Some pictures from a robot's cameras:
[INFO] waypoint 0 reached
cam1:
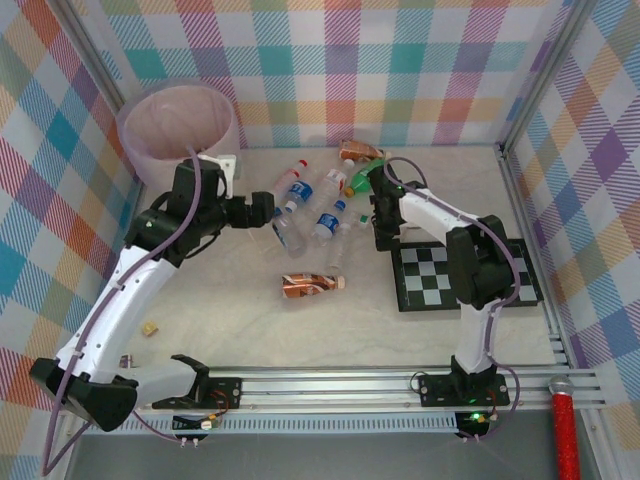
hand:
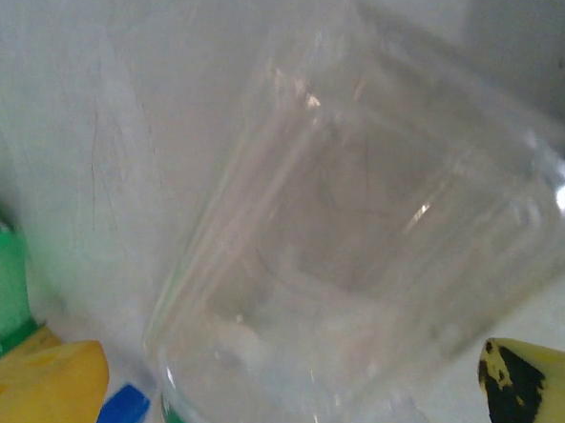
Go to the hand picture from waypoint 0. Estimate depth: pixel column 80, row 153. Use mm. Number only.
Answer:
150
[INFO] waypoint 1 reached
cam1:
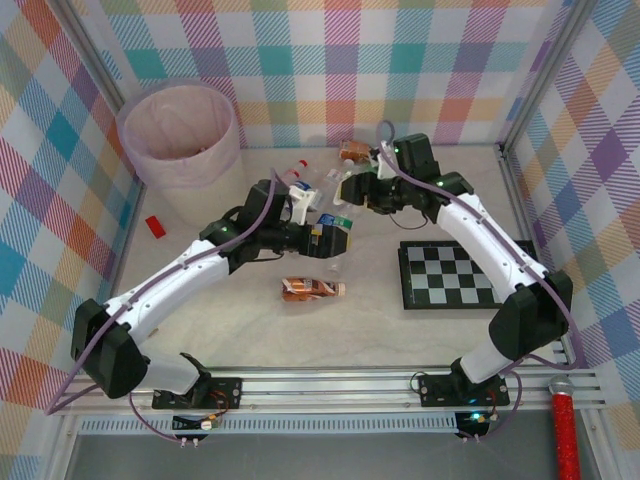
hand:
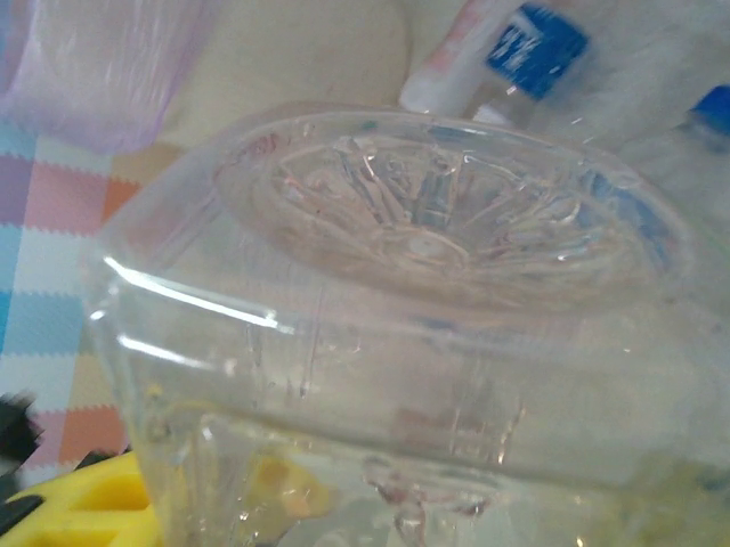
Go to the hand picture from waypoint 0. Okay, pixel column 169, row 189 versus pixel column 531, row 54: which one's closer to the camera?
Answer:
pixel column 531, row 54
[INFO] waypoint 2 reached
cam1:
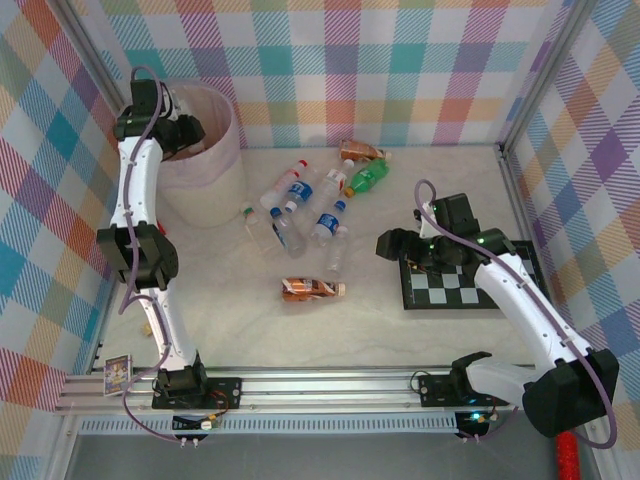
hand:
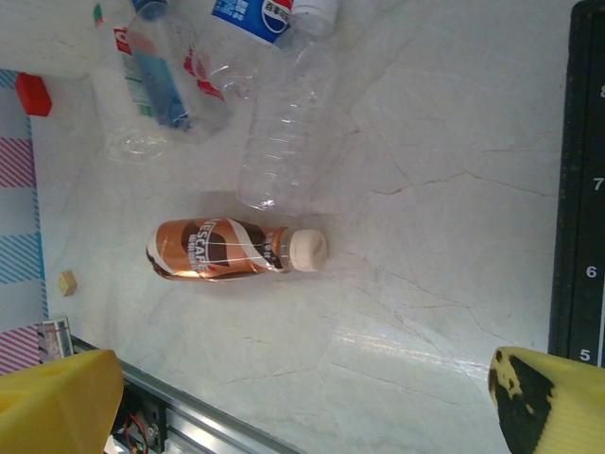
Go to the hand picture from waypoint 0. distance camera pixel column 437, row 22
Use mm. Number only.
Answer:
90
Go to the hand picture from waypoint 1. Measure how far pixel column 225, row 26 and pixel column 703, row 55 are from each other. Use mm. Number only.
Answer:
296
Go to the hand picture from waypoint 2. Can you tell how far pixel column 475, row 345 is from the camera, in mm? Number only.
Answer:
238
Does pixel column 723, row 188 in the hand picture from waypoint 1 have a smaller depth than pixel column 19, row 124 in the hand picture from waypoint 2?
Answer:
yes
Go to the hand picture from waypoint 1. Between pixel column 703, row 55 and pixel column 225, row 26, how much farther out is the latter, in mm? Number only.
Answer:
74
